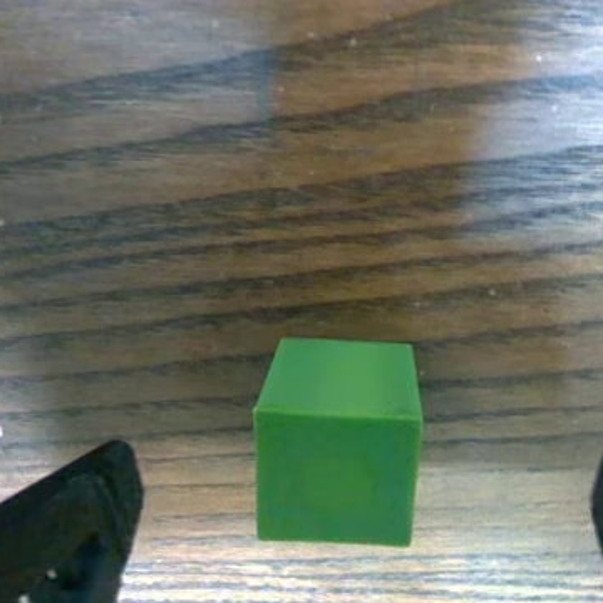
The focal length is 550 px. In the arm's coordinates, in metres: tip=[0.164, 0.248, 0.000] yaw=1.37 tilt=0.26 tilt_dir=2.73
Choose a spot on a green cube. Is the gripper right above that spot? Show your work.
Green cube: at (339, 439)
Spot straight below the gripper: (369, 469)
Gap right in the image ≈ -0.004 m
Gap up in the image ≈ 0.013 m
Image right, in the arm's axes = (cos(yaw), sin(yaw)) = (cos(1.37), sin(1.37)) = (0.199, 0.980)
Image up, in the arm's axes = (-sin(yaw), cos(yaw)) = (-0.980, 0.199)
Move = gap right × image right + gap up × image up = -0.004 × (0.199, 0.980) + 0.013 × (-0.980, 0.199) = (-0.014, -0.001) m
Target = tip + move = (0.164, 0.248) + (-0.014, -0.001) = (0.150, 0.247) m
Distance to move = √((-0.014)² + (-0.001)²) = 0.014 m
Lined up (within 0.02 m)? 0.014 < 0.02, so yes
